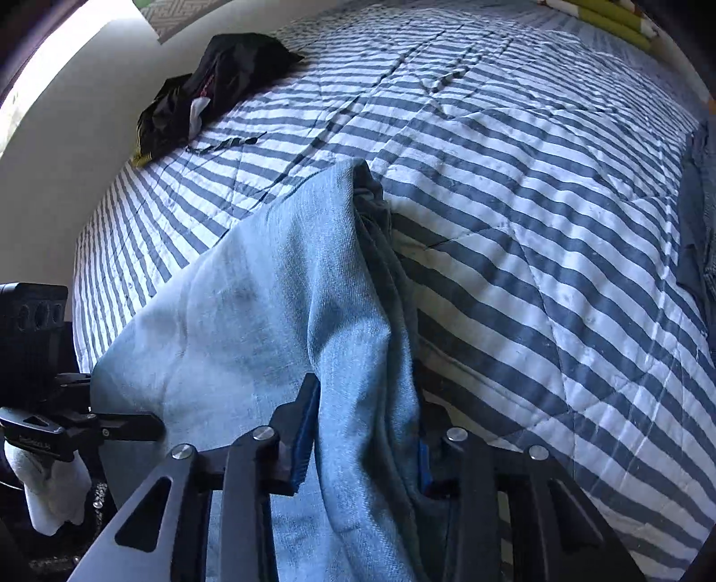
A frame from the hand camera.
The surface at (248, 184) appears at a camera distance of 22 centimeters.
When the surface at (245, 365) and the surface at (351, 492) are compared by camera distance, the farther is the surface at (245, 365).
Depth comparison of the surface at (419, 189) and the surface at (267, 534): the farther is the surface at (419, 189).
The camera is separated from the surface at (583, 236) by 13 centimeters.
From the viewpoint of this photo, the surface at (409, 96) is 21 centimeters away.
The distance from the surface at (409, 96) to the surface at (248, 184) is 18 centimeters.
